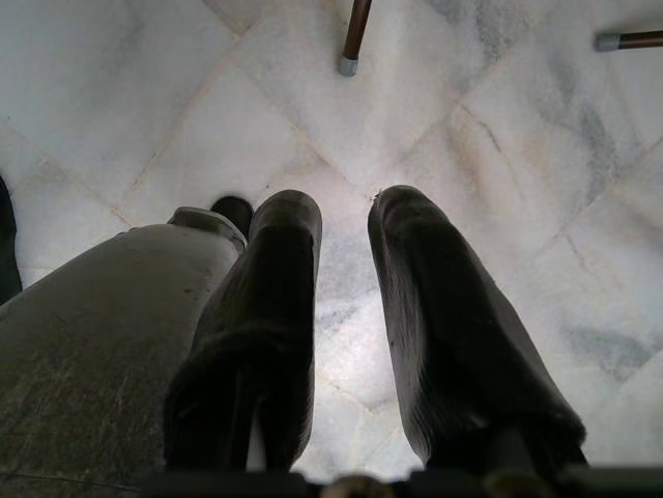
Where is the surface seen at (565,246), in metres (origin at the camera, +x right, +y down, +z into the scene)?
(0.405, 0.003, 0.713)

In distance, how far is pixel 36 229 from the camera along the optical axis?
574 mm

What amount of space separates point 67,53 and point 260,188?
310 mm

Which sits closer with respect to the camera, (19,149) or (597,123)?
(19,149)

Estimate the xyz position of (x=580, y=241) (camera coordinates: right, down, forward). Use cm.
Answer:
(43.4, -0.6, 71.7)

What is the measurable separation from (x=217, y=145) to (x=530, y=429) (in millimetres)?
576

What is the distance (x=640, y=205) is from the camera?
2.366 feet

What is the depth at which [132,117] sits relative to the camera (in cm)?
56.8

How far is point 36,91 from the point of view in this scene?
21.76 inches

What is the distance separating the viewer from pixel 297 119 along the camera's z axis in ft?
1.972

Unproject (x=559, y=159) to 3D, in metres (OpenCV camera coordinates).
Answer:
(0.378, -0.140, 0.682)

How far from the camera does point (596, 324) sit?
0.754m

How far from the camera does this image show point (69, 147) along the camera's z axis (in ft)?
1.849

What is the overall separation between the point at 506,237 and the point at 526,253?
52 millimetres

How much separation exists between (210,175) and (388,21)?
0.344 m

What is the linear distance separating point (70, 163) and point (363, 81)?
426mm

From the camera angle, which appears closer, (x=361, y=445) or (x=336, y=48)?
(x=336, y=48)

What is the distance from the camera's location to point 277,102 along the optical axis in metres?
0.595

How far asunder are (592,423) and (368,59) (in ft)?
2.571

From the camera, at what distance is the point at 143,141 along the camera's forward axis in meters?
0.573
